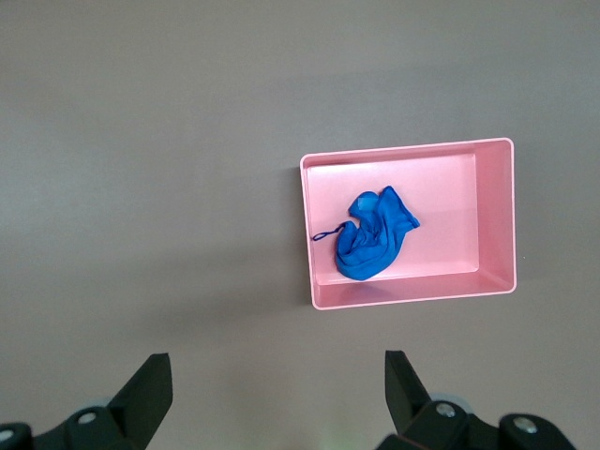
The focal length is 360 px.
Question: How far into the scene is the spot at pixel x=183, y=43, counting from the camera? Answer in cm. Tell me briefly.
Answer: Roughly 61.2 centimeters.

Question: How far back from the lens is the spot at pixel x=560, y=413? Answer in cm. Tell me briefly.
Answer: Roughly 69.6 centimeters from the viewpoint.

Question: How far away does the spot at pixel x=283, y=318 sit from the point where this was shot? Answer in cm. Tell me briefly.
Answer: 67.2 centimeters or so.

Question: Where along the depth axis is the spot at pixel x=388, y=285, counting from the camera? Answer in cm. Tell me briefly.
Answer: It's about 63.6 centimeters away.

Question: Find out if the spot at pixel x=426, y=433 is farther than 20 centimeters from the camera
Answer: no

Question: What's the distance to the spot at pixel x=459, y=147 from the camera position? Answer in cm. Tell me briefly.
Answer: It's roughly 59.2 centimeters from the lens.

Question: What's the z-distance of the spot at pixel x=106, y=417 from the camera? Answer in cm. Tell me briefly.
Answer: 10.6 centimeters.

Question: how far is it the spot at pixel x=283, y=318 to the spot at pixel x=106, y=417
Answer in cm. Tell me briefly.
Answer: The distance is about 57.8 centimeters.

